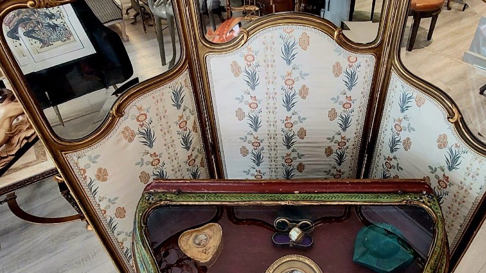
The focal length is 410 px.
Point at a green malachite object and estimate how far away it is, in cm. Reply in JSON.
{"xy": [381, 249], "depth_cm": 84.4}
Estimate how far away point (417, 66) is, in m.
1.007
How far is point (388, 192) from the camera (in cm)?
88.9
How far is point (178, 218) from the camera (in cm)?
87.7
